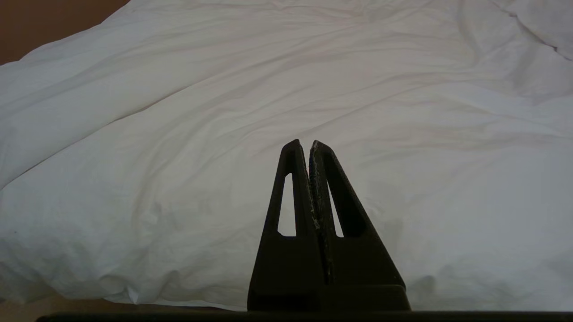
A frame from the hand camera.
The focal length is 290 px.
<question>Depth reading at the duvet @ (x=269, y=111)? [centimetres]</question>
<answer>about 46.9 cm</answer>
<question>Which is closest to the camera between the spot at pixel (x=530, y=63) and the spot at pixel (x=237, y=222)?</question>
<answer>the spot at pixel (x=237, y=222)</answer>
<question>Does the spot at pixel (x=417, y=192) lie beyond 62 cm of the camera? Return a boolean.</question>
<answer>false</answer>
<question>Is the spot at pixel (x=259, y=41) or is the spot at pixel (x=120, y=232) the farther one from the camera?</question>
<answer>the spot at pixel (x=259, y=41)</answer>
